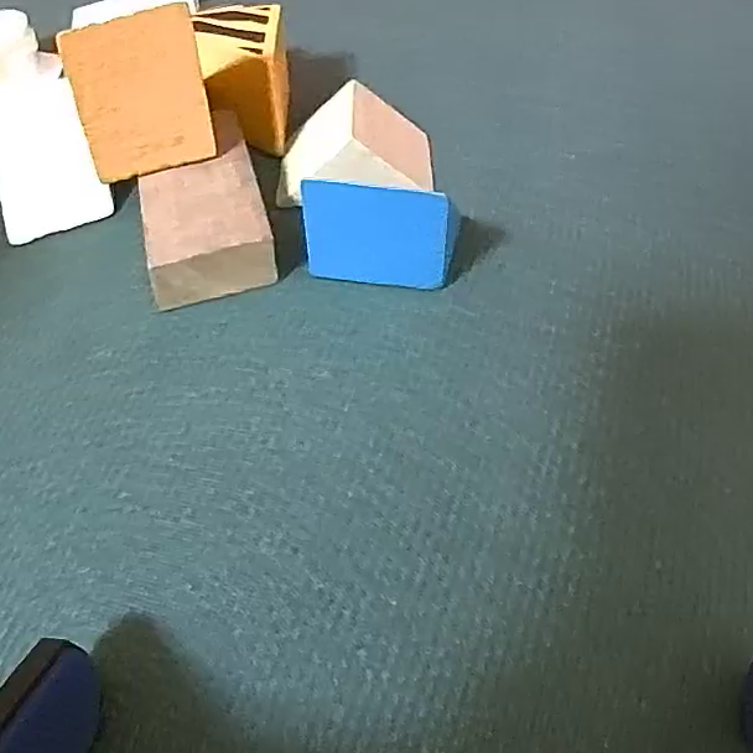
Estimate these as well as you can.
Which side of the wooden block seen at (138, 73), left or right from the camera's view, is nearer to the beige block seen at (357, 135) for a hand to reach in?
right
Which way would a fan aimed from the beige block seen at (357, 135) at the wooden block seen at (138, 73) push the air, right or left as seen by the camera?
left
